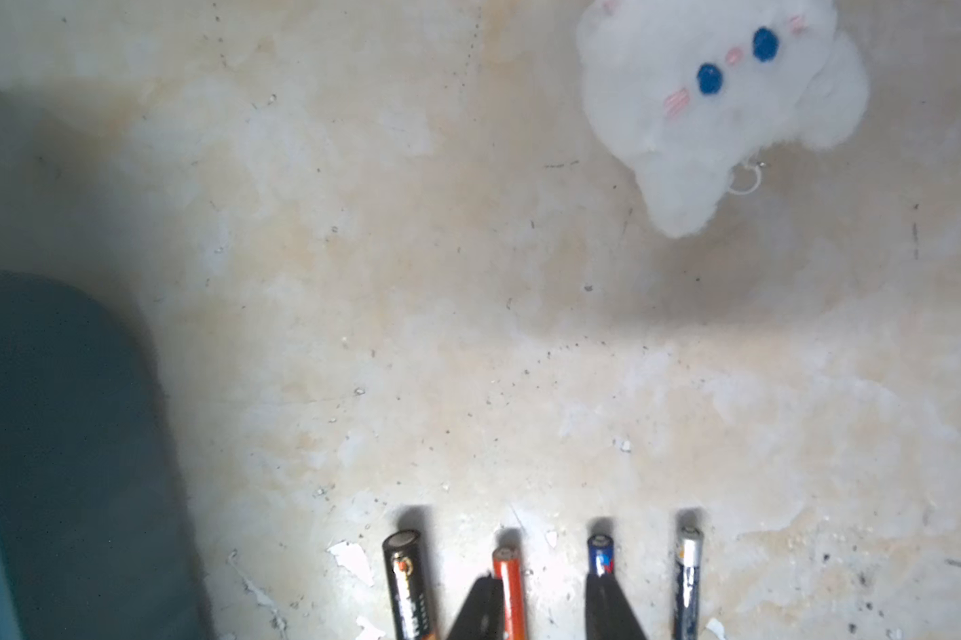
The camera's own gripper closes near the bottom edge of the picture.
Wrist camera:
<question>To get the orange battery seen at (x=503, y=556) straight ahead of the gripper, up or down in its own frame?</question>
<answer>For pointing at the orange battery seen at (x=503, y=556), the required vertical shift in gripper coordinates is down.</answer>
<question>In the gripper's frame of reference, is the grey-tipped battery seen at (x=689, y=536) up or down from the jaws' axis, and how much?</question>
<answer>The up/down move of the end effector in its own frame that lines it up with the grey-tipped battery seen at (x=689, y=536) is 4.2 cm down.</answer>
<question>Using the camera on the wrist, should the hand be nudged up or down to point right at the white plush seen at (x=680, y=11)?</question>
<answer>It has to go up to point at the white plush.</answer>
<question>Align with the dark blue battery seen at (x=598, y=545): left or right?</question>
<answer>Right!</answer>
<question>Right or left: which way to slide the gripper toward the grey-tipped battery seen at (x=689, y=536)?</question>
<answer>The grey-tipped battery seen at (x=689, y=536)? right.</answer>
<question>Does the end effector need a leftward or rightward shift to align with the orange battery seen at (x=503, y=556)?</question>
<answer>Left!</answer>
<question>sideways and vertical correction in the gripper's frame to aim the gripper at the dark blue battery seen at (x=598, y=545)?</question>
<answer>The in-plane displacement from the gripper axis to the dark blue battery seen at (x=598, y=545) amounts to 2.2 cm right and 4.5 cm down.</answer>
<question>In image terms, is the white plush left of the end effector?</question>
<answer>No</answer>
